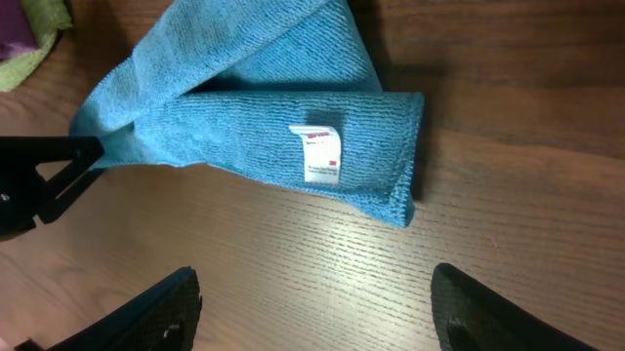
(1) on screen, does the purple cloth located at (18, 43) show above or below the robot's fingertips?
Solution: Above
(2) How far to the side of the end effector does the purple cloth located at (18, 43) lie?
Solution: 0.261m to the left
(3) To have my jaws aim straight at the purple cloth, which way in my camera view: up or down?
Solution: Up
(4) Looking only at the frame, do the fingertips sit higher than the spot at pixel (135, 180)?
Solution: No
